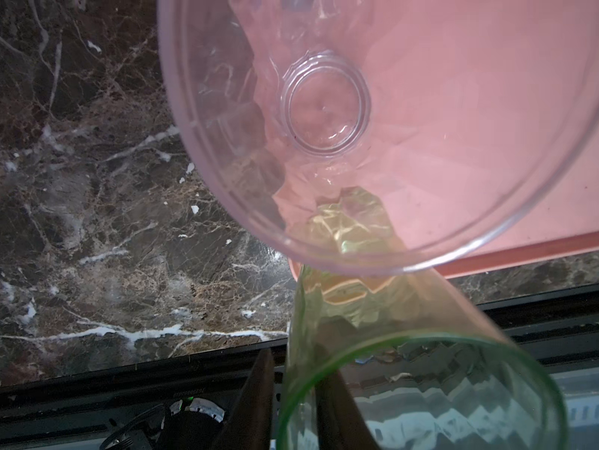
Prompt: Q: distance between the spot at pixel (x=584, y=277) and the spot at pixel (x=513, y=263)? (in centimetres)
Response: About 7.1 centimetres

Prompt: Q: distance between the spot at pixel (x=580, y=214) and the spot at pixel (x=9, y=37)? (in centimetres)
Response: About 43.4 centimetres

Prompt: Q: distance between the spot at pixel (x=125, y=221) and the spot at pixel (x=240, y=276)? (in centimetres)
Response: About 10.4 centimetres

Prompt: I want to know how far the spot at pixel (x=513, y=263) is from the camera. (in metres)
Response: About 0.209 metres

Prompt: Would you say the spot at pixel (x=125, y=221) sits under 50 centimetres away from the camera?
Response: Yes

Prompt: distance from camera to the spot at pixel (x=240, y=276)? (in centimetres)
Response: About 22.1 centimetres

